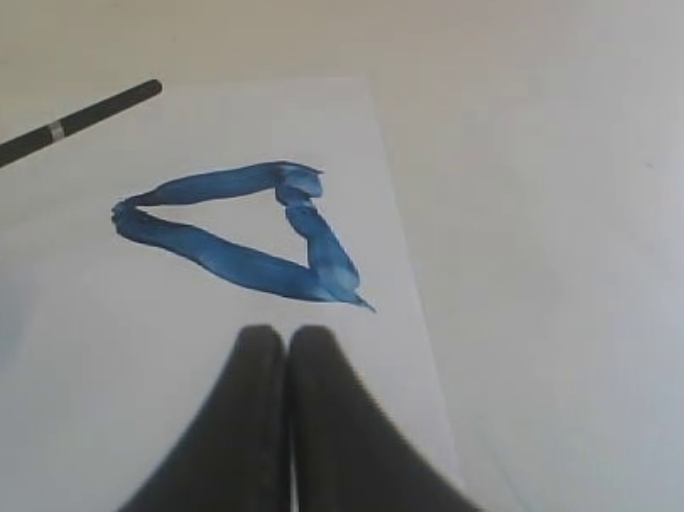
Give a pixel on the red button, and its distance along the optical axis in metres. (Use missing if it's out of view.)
missing
How far does the camera sit from the blue triangle seen at column 247, row 237? (Use missing if it's out of view.)
about 0.385 m
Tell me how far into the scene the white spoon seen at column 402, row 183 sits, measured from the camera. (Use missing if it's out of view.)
missing
Give me the depth of the point at column 654, row 511.
about 0.287 m
